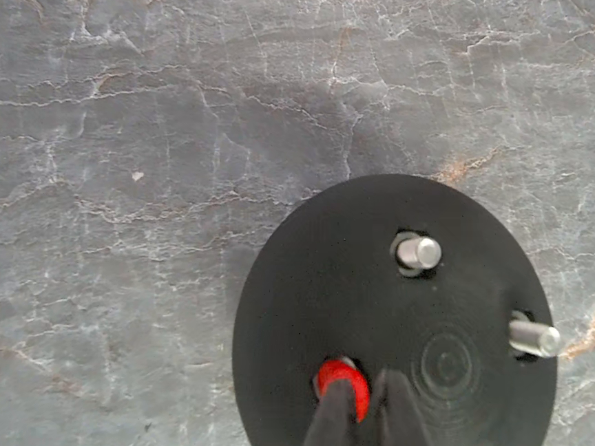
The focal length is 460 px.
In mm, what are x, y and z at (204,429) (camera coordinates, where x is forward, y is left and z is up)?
(238, 40, -86)

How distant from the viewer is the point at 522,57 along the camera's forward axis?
268mm

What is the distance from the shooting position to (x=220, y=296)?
0.244m

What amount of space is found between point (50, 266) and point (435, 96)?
0.708 feet

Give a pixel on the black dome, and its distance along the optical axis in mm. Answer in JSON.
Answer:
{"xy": [441, 308], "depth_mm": 132}

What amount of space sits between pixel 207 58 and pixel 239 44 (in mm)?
19

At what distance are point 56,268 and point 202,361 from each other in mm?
80

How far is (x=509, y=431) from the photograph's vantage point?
0.134 meters

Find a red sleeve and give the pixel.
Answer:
[344,374]

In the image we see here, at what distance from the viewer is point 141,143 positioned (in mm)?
248

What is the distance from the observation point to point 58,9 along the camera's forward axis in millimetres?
252

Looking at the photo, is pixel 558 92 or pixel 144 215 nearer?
pixel 144 215

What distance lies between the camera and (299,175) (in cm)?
25.2

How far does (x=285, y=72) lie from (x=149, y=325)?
139mm

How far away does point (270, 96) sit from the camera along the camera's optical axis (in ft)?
0.836

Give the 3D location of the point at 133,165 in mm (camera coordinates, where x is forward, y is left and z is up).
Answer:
(247, 81, 29)

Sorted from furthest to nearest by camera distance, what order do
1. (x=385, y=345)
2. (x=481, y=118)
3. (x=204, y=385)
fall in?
(x=481, y=118) > (x=204, y=385) > (x=385, y=345)

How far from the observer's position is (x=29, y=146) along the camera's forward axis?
0.802ft

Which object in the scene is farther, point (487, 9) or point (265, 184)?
point (487, 9)
